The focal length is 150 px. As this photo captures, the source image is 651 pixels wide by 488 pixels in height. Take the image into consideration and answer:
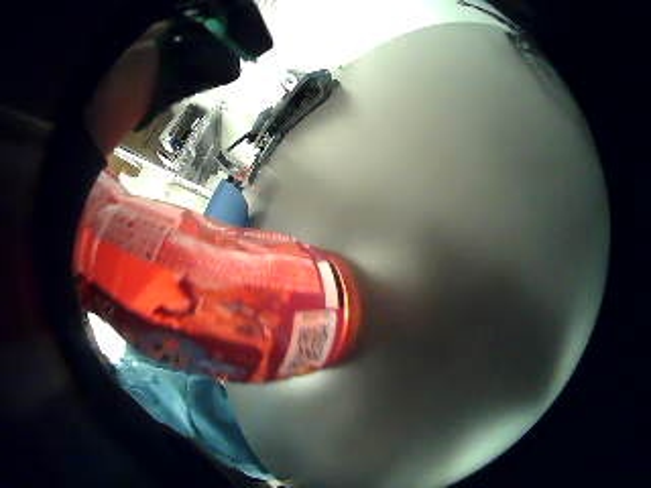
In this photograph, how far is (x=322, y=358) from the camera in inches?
2.28

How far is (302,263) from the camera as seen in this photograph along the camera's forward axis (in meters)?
0.063

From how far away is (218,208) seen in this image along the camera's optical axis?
0.210 metres

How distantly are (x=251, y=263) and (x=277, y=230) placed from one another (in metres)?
0.117

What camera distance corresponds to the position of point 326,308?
59 millimetres

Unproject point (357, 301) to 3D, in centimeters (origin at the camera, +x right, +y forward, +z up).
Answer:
(1.3, 7.1, -3.3)

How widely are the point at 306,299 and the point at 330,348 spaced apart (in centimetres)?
2.8

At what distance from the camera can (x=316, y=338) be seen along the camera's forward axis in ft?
0.179

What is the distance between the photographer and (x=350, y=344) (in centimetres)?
6.3

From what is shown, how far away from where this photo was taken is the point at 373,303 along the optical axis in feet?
0.218

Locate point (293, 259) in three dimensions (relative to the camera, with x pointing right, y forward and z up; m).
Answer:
(-0.015, 0.062, -0.010)

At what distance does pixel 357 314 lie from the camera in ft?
0.221

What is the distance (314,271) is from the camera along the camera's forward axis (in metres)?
0.064

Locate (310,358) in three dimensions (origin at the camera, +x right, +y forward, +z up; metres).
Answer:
(-0.009, 0.055, -0.054)

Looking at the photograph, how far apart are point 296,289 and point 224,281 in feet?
0.082
